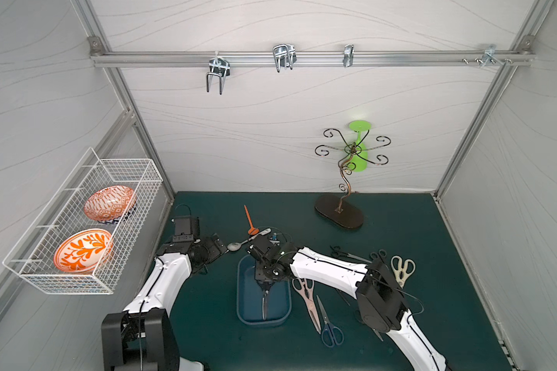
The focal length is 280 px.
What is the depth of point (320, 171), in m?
1.188
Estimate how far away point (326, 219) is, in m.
1.144
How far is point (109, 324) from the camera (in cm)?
43.1
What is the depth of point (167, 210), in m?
1.233
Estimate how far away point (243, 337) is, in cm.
84.8
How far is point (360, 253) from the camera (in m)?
1.041
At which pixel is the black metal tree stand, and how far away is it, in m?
(343, 212), 1.151 m
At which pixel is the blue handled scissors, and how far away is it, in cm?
(332, 334), 84.9 cm
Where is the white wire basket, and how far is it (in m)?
(83, 241), 0.646 m
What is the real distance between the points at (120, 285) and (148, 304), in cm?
21.1
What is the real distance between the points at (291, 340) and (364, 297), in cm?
40.5
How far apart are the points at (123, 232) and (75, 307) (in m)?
0.267
